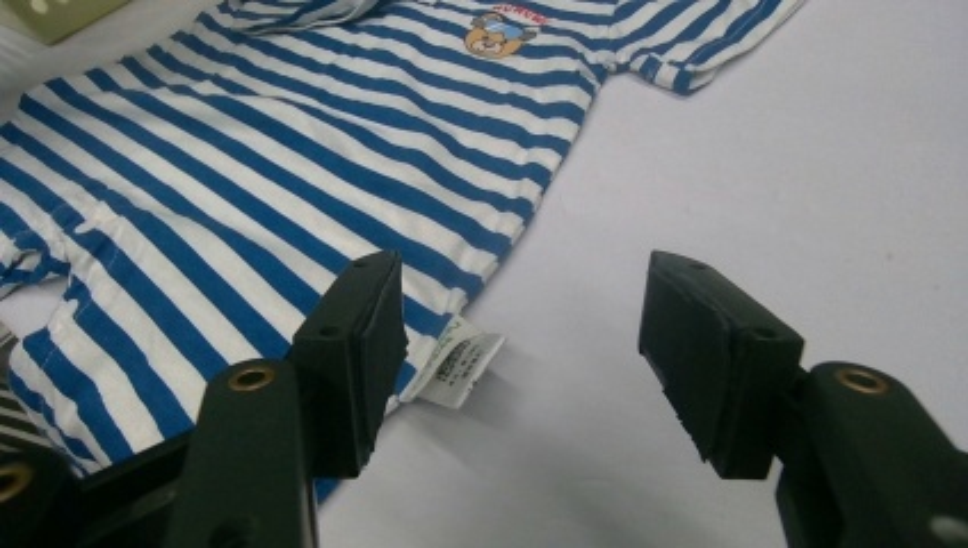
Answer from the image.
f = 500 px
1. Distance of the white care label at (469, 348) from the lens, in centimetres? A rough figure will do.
14 cm
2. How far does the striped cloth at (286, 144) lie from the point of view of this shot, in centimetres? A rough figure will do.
22 cm
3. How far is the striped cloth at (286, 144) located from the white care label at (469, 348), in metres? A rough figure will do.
0.14 m
